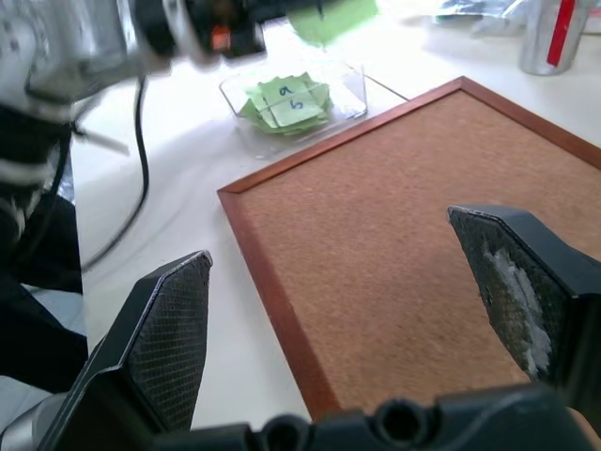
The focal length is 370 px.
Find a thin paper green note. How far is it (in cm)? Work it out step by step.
Location: (288, 105)
Endpoints: (240, 113), (329, 98)
Apparent size = √((329 - 240)² + (113 - 98)²) = 90 px
Real size ≈ 10.4 cm
Depth = focal length · real size / apparent size = 370 · 10.4 / 90 = 42.8 cm
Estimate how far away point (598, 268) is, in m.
0.061
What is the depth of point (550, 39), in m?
0.354
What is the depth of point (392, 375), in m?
0.223
